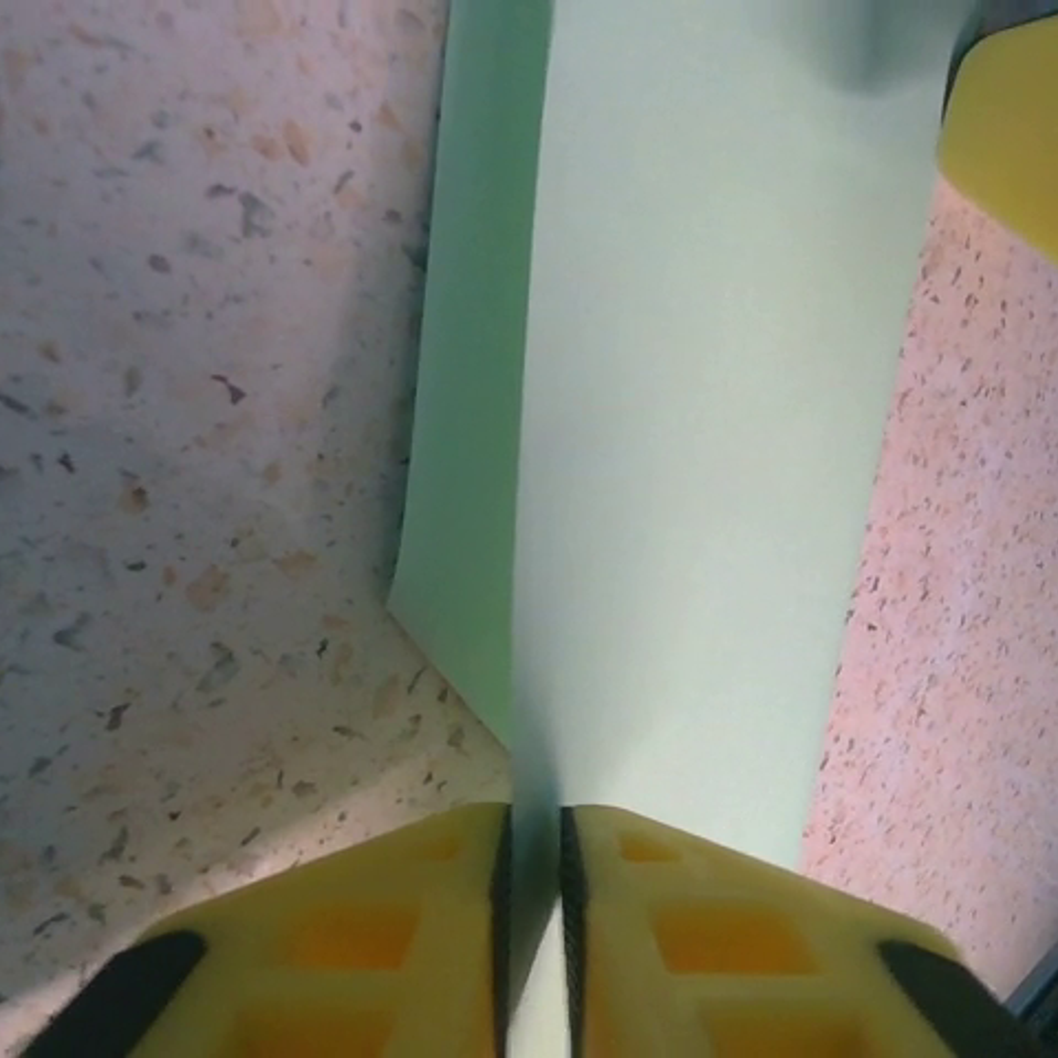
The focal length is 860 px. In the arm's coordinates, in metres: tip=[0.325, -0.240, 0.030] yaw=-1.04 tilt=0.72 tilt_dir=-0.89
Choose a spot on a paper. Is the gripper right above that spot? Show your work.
Paper: pixel (706, 397)
Spot straight below the gripper: (436, 757)
Gap right in the picture ≈ 0.044 m
Gap up in the picture ≈ 0.041 m
Picture right, in the arm's axes = (cos(yaw), sin(yaw)) = (cos(-1.04), sin(-1.04)) = (0.506, -0.862)
Picture up, in the arm's axes = (-sin(yaw), cos(yaw)) = (0.862, 0.506)
Move = gap right * picture right + gap up * picture up = 0.044 * (0.506, -0.862) + 0.041 * (0.862, 0.506) = (0.058, -0.017) m
New position = tip + move = (0.325, -0.240) + (0.058, -0.017) = (0.383, -0.257) m
Length of the move = sqrt(0.058^2 + (-0.017)^2) = 0.060 m
Lined up (within 0.02 m)? 0.060 >= 0.02, so no
